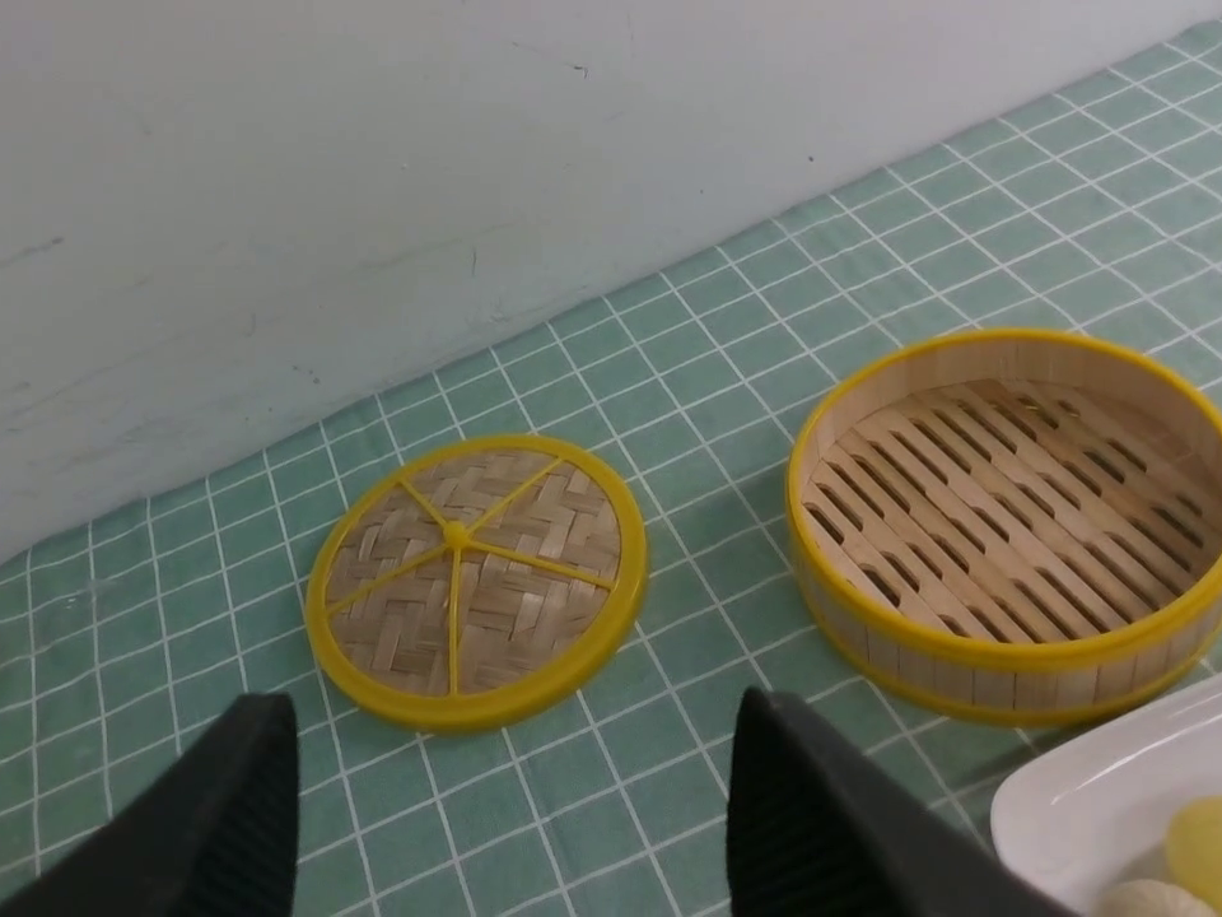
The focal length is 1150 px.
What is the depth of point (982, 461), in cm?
67.4
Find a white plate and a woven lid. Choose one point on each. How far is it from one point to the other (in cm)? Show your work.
White plate: pixel (1085, 806), depth ≈ 54.7 cm
Woven lid: pixel (485, 555), depth ≈ 72.8 cm
Offset across the image ≈ 30.0 cm
Depth offset = 72.8 - 54.7 = 18.1 cm
Straight-line distance = √(offset across the image² + depth offset²) = √(30.0² + 18.1²) = 35.0 cm
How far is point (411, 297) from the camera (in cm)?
87.3
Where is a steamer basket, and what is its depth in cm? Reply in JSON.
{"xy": [1022, 498], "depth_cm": 65.0}
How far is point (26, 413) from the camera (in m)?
0.85
